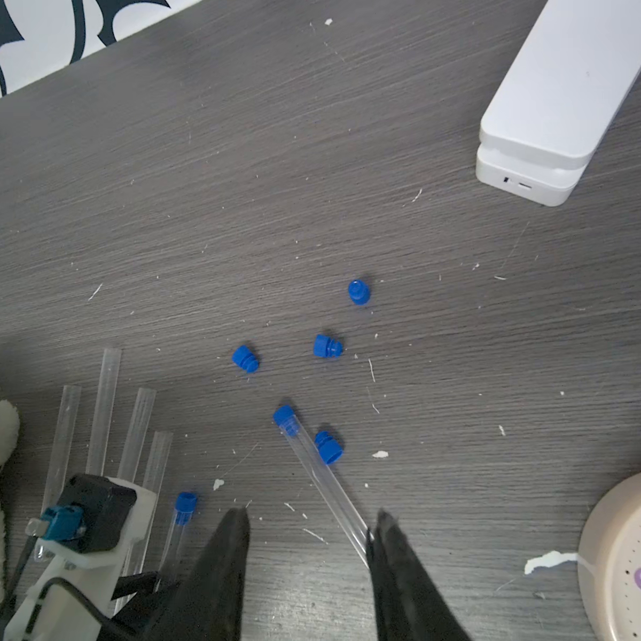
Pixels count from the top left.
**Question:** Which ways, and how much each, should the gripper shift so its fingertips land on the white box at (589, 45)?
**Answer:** 16.0 centimeters right; 13.1 centimeters up; 20.1 centimeters forward

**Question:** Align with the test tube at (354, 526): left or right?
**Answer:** right

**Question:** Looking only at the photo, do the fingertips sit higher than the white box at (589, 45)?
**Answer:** no

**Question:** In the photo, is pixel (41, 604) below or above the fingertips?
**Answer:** below

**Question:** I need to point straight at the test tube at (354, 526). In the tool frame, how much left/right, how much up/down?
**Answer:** 2.3 centimeters right; 14.6 centimeters down

